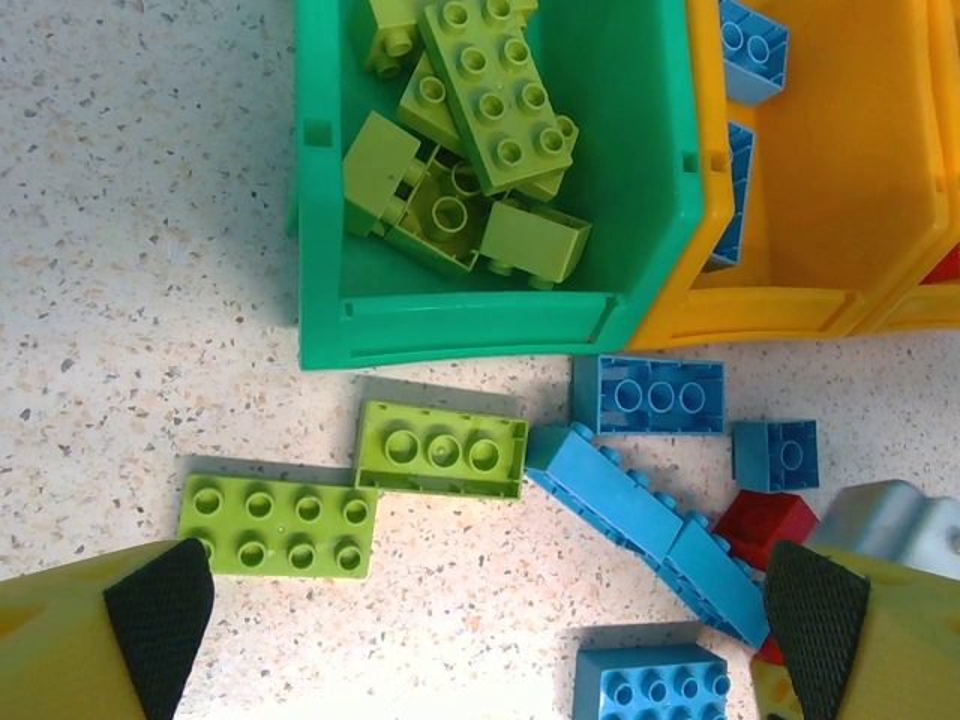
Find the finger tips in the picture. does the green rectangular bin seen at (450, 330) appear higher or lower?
higher
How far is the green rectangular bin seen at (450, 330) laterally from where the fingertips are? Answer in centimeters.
1.3cm left
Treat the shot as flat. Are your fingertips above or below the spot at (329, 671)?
above
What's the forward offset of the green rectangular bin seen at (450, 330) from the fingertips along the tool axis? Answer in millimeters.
109mm
